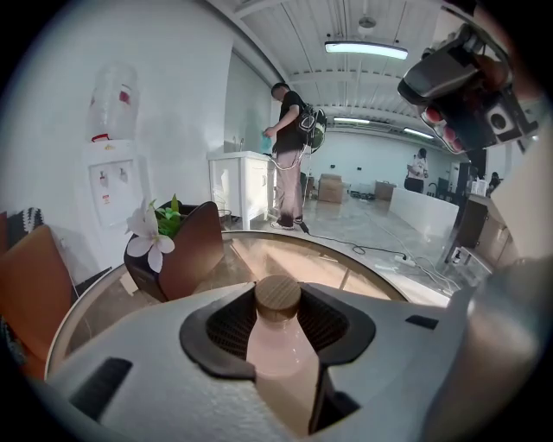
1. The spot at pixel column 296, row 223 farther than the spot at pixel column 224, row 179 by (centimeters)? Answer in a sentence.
Measured from the camera, the spot at pixel column 296, row 223 sits behind the spot at pixel column 224, row 179 by 44 centimeters.
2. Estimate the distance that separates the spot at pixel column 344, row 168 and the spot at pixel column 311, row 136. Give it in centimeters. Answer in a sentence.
The distance from the spot at pixel column 344, row 168 to the spot at pixel column 311, row 136 is 435 centimeters.
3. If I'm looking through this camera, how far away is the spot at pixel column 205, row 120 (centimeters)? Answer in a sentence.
The distance from the camera to the spot at pixel column 205, row 120 is 102 centimeters.
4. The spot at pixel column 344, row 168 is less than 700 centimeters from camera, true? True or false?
True.
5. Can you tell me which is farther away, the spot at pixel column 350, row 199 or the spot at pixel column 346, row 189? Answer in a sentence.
Between the spot at pixel column 350, row 199 and the spot at pixel column 346, row 189, the object deeper in the scene is the spot at pixel column 346, row 189.
